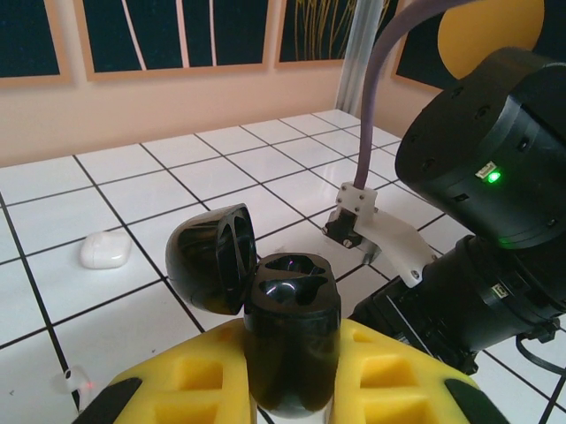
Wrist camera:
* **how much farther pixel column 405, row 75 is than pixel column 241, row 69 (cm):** 12.0
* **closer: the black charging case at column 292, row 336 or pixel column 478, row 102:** black charging case at column 292, row 336
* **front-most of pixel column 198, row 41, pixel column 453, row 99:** pixel column 453, row 99
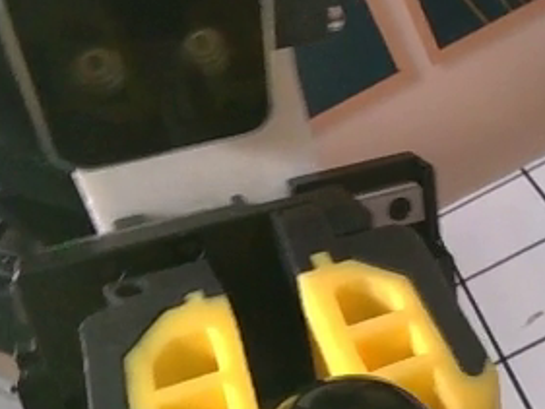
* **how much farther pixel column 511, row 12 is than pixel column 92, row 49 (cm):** 58.4
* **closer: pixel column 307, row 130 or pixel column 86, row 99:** pixel column 86, row 99
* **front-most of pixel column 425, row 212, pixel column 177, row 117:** pixel column 177, row 117
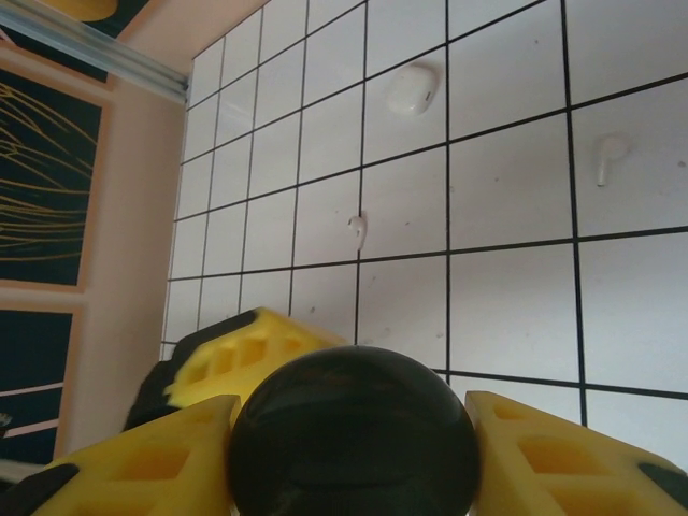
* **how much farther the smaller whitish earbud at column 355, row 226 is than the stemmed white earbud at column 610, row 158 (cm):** 14.2
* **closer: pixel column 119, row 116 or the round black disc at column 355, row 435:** round black disc at column 355, row 435
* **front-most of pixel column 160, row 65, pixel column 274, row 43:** pixel column 274, row 43
